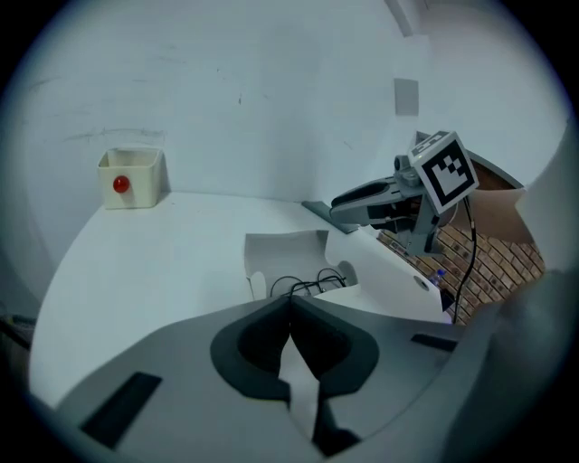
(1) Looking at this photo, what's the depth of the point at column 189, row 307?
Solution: Approximately 112 mm
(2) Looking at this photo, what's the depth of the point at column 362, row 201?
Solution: Approximately 171 mm
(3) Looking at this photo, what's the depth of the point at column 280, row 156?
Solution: Approximately 417 mm
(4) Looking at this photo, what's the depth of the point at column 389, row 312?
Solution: Approximately 196 mm
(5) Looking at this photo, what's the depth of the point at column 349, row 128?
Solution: Approximately 504 mm
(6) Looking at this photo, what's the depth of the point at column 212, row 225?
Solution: Approximately 242 mm
